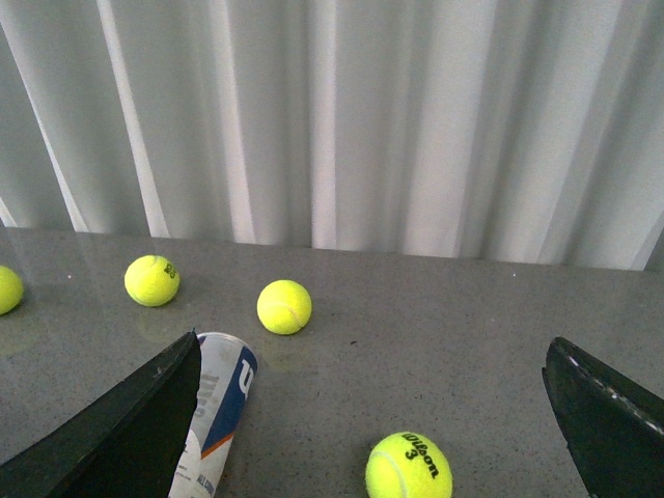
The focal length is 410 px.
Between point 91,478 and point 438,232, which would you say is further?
point 438,232

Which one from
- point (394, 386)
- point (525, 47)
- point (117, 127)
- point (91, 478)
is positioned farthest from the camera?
point (117, 127)

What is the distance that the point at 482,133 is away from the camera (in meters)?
0.604

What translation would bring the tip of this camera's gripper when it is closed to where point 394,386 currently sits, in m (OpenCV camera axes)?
(0.061, 0.124, 0.355)

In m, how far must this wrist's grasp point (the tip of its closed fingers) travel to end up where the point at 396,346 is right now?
0.426

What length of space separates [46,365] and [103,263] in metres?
0.225

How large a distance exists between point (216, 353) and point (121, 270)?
336 millimetres

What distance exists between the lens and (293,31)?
566 mm

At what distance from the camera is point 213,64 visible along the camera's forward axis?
589 millimetres

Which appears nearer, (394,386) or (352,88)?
(394,386)

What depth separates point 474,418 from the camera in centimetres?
42.0

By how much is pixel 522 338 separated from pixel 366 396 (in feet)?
0.748

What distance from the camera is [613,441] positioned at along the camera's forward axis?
0.254 ft

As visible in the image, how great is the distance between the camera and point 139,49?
57.5cm

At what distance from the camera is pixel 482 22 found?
52.2cm

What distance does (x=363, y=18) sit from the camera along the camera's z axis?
0.535 meters

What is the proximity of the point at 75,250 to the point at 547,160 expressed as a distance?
770 mm

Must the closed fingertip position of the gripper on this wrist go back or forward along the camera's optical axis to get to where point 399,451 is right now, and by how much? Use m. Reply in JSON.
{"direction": "forward", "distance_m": 0.226}

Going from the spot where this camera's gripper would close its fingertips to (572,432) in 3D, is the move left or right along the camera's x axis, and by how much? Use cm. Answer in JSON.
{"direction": "right", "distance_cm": 4.4}

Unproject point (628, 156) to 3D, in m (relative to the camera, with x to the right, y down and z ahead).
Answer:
(0.441, -0.146, 0.610)

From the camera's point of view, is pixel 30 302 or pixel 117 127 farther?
pixel 117 127

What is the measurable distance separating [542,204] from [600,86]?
17.8 cm

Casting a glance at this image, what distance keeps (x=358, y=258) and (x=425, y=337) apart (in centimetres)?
20.8

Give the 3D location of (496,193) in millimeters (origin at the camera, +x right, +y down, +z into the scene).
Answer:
(266, -99, 670)

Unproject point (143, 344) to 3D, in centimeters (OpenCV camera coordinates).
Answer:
(-23.1, 11.1, 50.4)

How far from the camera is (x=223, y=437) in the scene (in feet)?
1.136

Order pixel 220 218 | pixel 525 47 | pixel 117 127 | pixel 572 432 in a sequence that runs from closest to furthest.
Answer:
pixel 572 432
pixel 525 47
pixel 117 127
pixel 220 218
